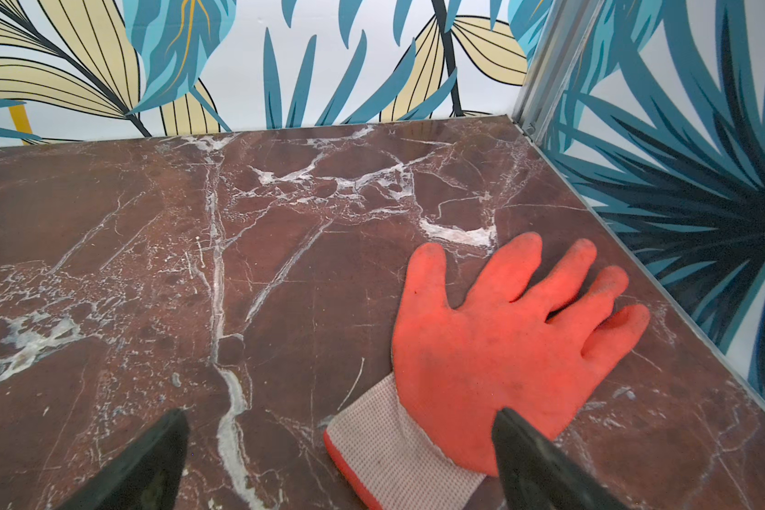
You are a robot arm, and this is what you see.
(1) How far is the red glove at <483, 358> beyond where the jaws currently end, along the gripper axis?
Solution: 3.1 inches
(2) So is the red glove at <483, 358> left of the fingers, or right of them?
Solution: Right
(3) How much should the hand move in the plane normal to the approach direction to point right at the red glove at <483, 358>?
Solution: Right 3.5 inches, down 2.1 inches
